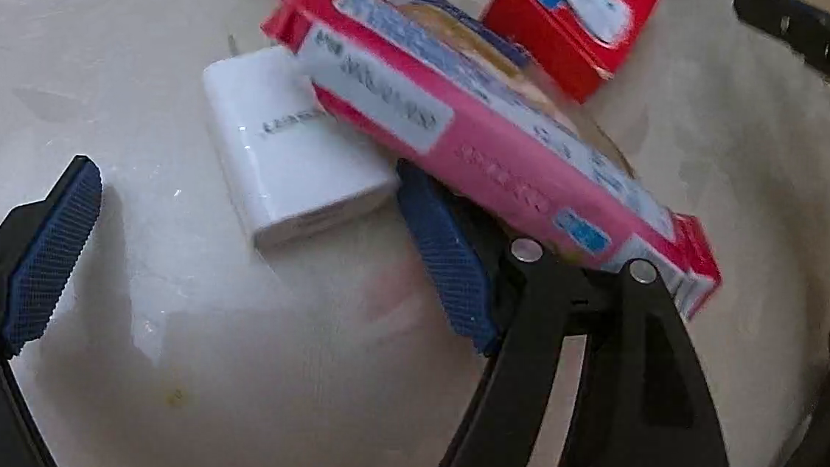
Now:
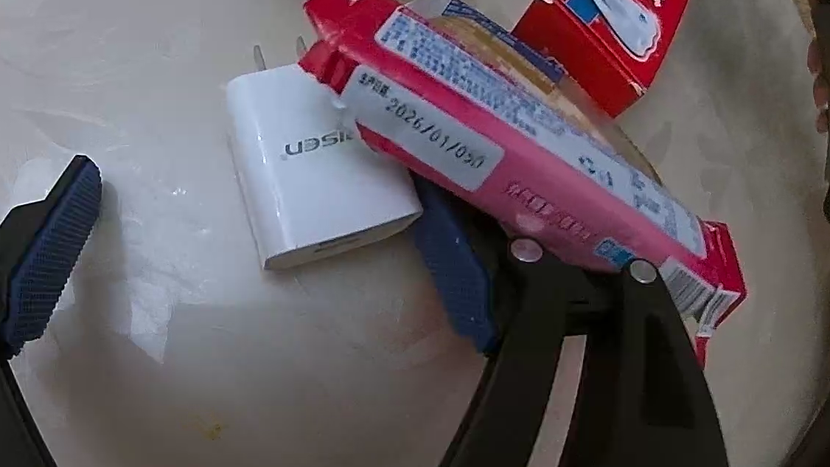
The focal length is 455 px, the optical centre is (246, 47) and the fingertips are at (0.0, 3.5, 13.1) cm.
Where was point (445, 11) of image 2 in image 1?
out of view
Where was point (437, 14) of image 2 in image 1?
[405, 2]
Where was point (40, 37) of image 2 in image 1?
[30, 23]
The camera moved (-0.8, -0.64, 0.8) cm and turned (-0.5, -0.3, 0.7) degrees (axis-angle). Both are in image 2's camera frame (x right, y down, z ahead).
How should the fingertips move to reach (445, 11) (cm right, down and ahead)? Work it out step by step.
Match in image 1: out of view, so can't triangulate
Estimated depth ≈ 13.9 cm
Right of the camera ≈ 6.6 cm
Down from the camera ≈ -1.2 cm
From the fingertips = (right, down, depth) - fingertips = (6.6, -1.2, 13.9) - (0.0, 3.5, 13.1) = (6.6, -4.7, 0.8) cm
Between the fingers? no
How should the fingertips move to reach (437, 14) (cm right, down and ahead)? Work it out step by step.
Match in image 1: (405, 2)
Lens distortion: too large to triangulate
Estimated depth ≈ 13.7 cm
Right of the camera ≈ 6.2 cm
Down from the camera ≈ -1.1 cm
From the fingertips = (right, down, depth) - fingertips = (6.2, -1.1, 13.7) - (0.0, 3.5, 13.1) = (6.2, -4.6, 0.6) cm
Between the fingers? no
